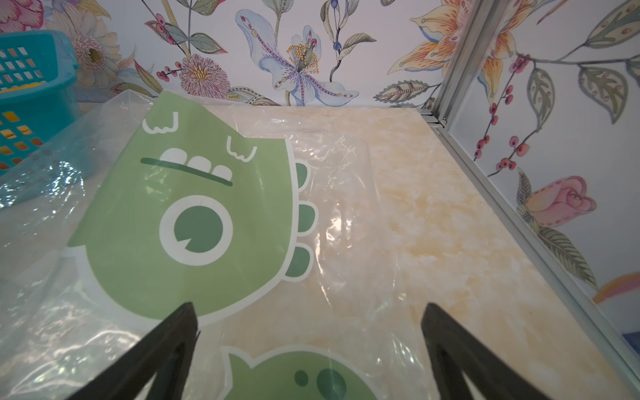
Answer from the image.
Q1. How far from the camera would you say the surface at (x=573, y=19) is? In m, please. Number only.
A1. 0.253

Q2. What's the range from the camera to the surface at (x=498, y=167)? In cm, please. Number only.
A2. 34.8

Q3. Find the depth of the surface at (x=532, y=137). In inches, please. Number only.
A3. 11.7

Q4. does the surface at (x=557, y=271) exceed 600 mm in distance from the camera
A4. no

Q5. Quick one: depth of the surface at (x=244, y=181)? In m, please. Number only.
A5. 0.181

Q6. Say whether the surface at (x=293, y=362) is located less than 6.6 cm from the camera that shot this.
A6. no

